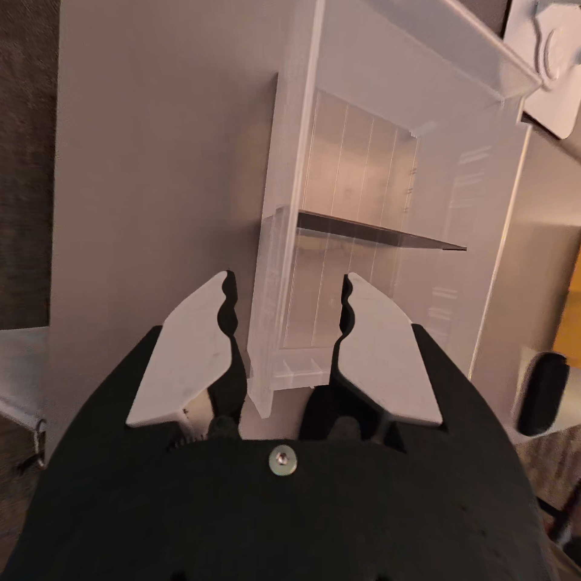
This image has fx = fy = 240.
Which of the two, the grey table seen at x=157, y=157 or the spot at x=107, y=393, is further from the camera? The grey table seen at x=157, y=157.
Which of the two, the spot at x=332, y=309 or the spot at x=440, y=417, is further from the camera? The spot at x=332, y=309.
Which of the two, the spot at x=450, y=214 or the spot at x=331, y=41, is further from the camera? The spot at x=450, y=214.
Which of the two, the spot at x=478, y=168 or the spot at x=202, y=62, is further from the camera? The spot at x=478, y=168.
